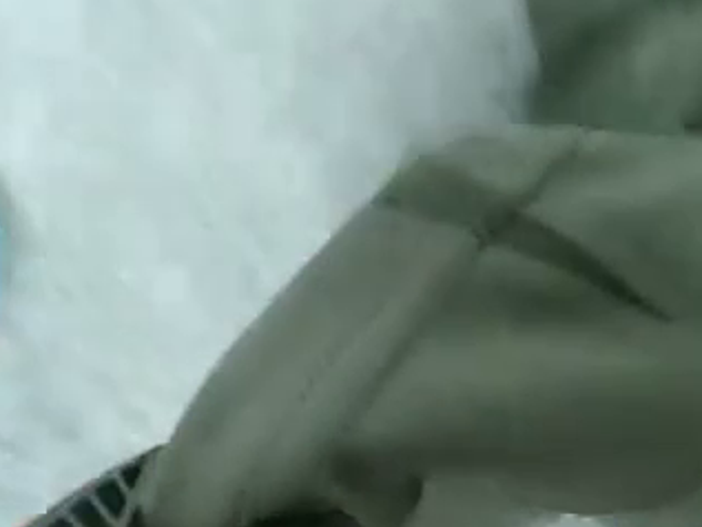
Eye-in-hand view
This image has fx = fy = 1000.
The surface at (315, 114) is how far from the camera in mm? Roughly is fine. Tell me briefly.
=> 343 mm, roughly.
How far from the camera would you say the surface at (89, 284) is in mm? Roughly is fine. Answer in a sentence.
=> The depth is 352 mm.
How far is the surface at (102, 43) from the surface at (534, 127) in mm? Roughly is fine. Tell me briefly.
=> ~160 mm
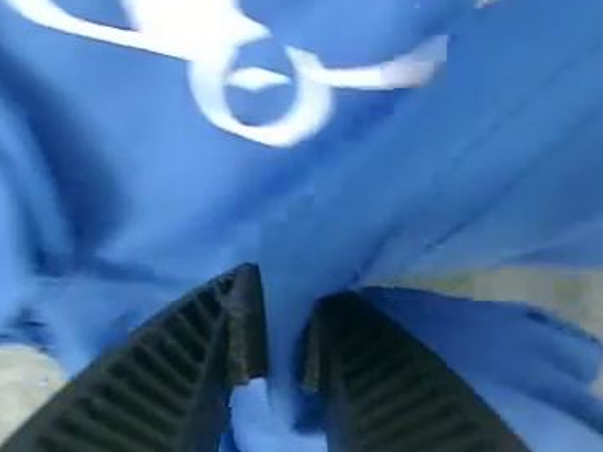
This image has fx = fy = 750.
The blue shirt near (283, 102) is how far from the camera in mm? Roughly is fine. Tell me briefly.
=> 173 mm, roughly.
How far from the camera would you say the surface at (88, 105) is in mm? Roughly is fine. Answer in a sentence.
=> The depth is 175 mm.
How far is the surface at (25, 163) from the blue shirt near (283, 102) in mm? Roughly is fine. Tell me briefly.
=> ~60 mm
